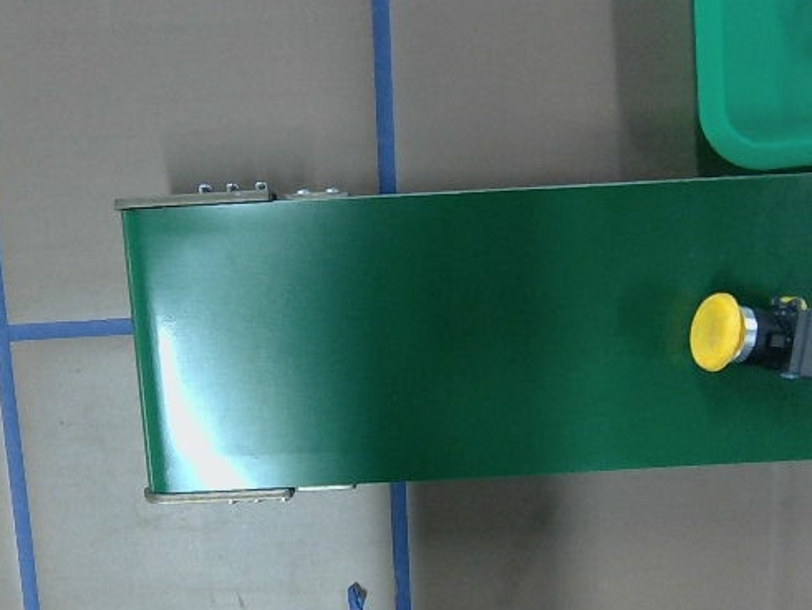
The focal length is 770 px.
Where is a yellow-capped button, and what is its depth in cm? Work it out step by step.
Pixel: (716, 334)
Edges: (717, 294), (717, 370)
Size in the image = 370 − 294 = 76 px
Physical size ≈ 3.7 cm
Depth = focal length × physical size ÷ size in the image = 770 × 3.7 ÷ 76 = 37.5 cm
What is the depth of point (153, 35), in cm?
44.1
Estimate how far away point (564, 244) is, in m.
0.387
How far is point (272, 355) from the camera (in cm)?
39.6
